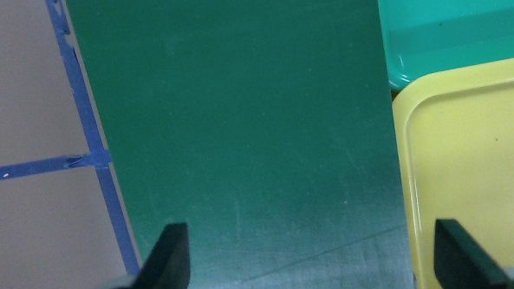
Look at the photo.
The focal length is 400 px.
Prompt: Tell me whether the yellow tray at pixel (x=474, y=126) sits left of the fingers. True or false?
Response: False.

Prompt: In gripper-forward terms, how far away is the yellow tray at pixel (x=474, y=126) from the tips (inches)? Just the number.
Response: 5.1

